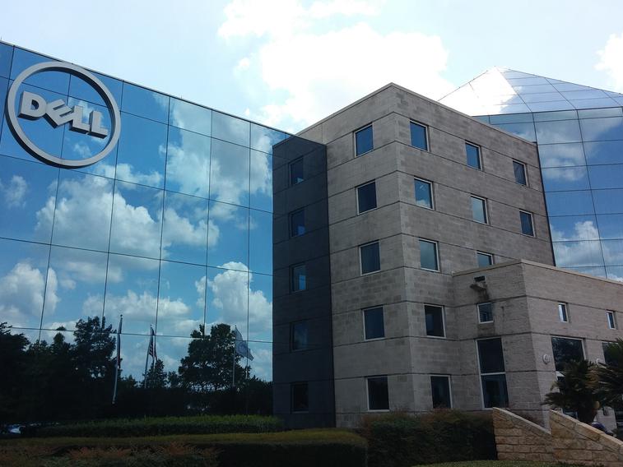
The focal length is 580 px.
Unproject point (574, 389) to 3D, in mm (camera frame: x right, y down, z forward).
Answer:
(8987, 5339, 19746)

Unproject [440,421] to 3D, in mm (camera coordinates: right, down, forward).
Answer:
(4366, 6356, 19466)

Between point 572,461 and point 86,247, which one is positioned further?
point 86,247

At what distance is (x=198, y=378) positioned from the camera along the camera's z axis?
75.9 ft

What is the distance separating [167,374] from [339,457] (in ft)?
32.6

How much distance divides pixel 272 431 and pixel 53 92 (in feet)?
51.3

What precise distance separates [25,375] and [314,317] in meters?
12.9

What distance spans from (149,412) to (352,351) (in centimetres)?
936

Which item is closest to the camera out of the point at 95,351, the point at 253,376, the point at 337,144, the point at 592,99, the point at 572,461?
the point at 572,461

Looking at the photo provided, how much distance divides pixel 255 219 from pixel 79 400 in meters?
11.0

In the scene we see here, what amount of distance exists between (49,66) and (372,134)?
47.5 ft

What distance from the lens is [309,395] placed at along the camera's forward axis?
87.9 feet

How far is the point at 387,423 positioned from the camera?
59.8ft

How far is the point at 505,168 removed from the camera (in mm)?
32165

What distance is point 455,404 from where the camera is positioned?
2449 centimetres

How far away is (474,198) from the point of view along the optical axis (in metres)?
29.7

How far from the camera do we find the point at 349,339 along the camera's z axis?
26590 mm

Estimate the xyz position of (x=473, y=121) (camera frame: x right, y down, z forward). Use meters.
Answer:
(8.75, -6.07, 31.10)

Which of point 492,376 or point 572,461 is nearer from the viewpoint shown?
point 572,461

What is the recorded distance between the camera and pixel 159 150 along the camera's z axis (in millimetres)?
24490

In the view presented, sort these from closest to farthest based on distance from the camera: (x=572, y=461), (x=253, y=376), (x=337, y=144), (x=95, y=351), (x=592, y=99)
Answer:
(x=572, y=461)
(x=95, y=351)
(x=253, y=376)
(x=337, y=144)
(x=592, y=99)

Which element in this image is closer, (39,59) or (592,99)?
(39,59)

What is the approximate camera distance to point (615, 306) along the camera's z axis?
2799 centimetres
